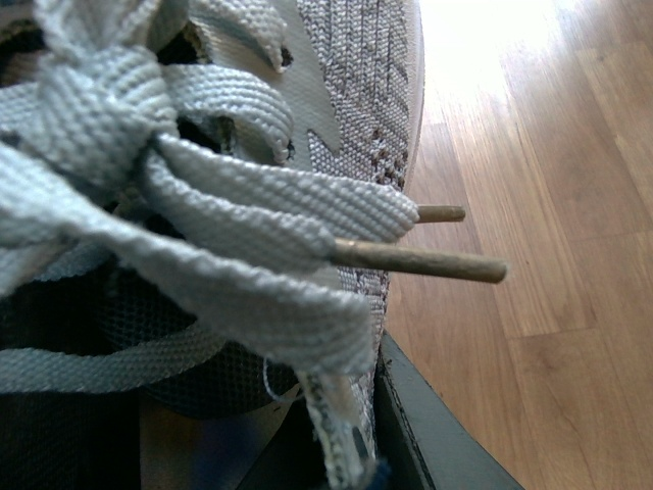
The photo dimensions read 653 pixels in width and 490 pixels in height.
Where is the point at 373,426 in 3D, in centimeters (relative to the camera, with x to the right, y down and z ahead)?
(0.9, 3.4, 7.8)

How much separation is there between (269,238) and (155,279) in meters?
0.019

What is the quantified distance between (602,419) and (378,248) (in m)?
0.589

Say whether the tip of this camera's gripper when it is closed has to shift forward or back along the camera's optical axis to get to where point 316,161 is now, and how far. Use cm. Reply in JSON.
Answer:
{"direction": "back", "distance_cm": 2.2}

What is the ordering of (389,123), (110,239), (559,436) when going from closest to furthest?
1. (110,239)
2. (389,123)
3. (559,436)

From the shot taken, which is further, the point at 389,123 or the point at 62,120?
the point at 389,123

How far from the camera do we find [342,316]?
66mm

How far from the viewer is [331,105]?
8.4 cm

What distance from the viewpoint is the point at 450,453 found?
2.41 inches

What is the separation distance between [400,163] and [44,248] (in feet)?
0.240

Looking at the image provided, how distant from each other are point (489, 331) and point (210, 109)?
1.816 feet

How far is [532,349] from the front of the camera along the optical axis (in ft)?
1.763

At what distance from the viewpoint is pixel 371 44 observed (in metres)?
0.094

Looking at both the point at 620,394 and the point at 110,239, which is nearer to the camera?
the point at 110,239

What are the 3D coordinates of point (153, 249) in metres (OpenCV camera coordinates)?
(-0.027, 0.000, 0.063)

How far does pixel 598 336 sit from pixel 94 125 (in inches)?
24.87

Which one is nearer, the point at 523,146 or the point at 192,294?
the point at 192,294

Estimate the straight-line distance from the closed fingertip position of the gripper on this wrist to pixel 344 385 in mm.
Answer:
33

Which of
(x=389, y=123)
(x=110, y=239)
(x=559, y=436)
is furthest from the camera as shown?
(x=559, y=436)

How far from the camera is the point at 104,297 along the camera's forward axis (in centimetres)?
7.8

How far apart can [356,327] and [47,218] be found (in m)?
0.053

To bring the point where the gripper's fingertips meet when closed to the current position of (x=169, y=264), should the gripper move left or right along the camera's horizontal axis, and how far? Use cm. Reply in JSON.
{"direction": "left", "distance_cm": 3.2}

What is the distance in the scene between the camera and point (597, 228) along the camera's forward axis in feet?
1.906

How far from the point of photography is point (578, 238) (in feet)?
1.896

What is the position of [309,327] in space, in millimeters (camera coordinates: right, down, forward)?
(-3, 13, 67)

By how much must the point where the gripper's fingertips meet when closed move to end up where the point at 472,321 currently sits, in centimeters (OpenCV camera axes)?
(19.2, 7.5, 45.2)

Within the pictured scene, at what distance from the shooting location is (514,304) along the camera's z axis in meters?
0.557
